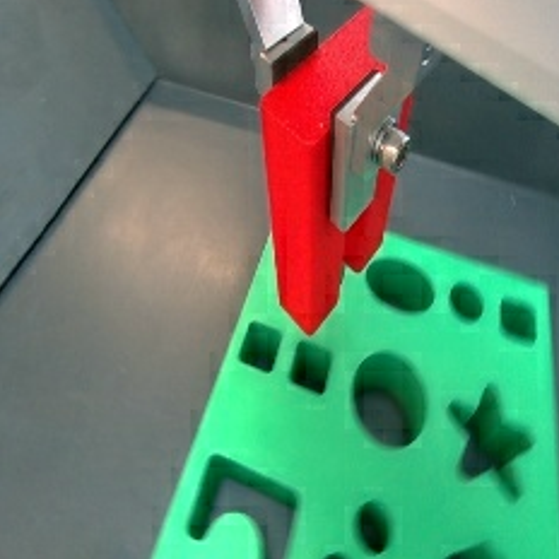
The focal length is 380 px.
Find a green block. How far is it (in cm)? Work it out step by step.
Position in the image: (418, 422)
Edge pixels: (210, 398), (555, 398)
Size in the image = 555 - 210 = 345 px
Actual size: about 24.3 cm
Distance from the camera = focal length * actual size / size in the image = 380 * 24.3 / 345 = 26.8 cm
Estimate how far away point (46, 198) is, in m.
0.395
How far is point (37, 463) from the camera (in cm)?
28.9
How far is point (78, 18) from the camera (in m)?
0.447
